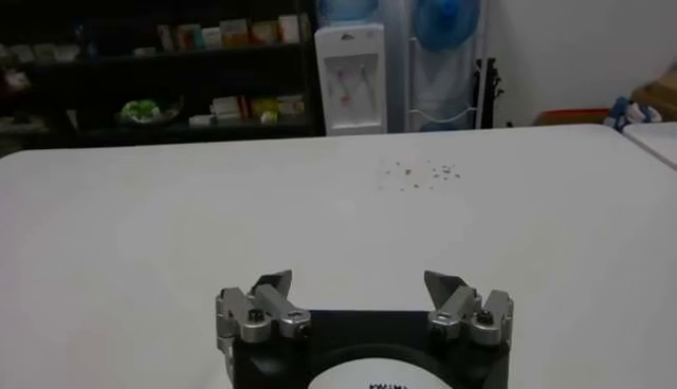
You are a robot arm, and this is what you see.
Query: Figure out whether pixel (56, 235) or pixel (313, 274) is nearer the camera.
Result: The nearer one is pixel (313, 274).
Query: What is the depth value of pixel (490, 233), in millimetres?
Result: 373 millimeters from the camera.
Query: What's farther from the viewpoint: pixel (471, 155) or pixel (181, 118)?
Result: The more distant is pixel (181, 118).
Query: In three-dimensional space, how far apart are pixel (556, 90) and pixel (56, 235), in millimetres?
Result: They're about 2153 millimeters apart.
